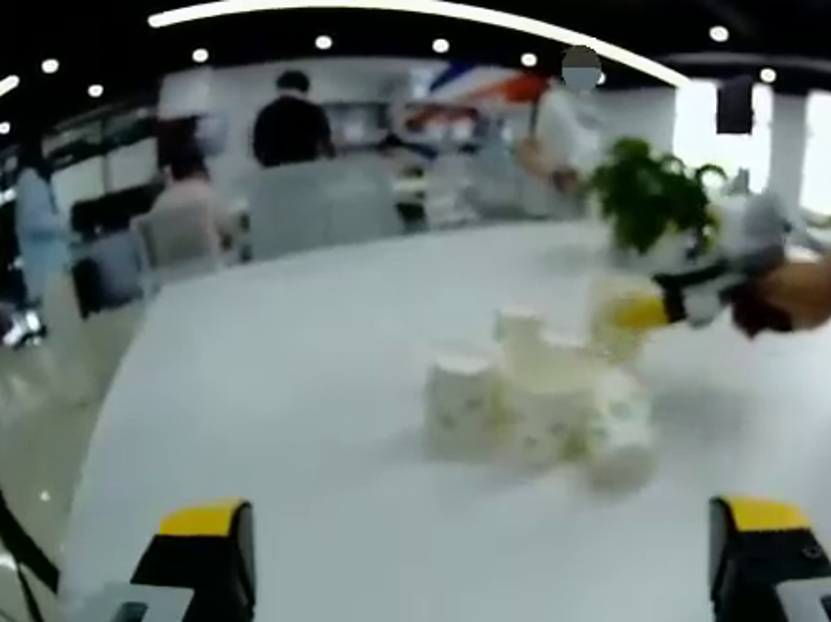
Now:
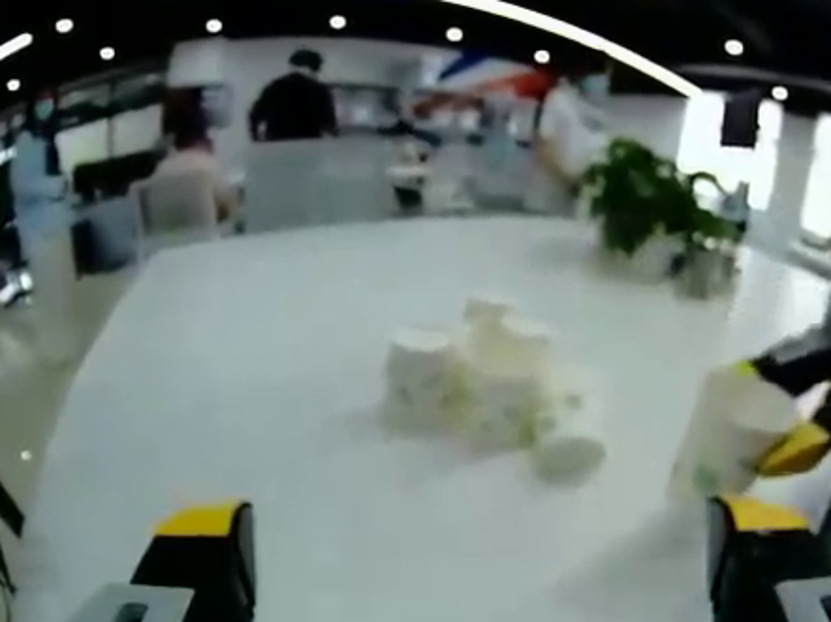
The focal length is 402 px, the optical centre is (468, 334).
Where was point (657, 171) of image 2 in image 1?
[664, 168]
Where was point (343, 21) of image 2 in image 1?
[328, 41]
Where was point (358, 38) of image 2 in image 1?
[344, 57]
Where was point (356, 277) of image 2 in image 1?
[373, 297]
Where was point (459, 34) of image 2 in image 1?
[446, 45]
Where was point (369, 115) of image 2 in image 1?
[361, 132]
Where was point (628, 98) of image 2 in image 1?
[620, 94]
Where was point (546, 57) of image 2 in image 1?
[533, 60]
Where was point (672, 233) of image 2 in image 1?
[683, 228]
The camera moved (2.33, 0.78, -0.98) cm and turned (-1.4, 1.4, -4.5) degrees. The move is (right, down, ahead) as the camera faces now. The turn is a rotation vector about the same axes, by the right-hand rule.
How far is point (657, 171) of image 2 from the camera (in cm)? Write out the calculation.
In image 1: (664, 168)
Lens distortion: too large to triangulate
Depth by eye ≈ 74.6 cm
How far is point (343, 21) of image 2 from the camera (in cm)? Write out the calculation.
In image 1: (328, 41)
Lens distortion: too large to triangulate
Depth by eye ≈ 363.9 cm
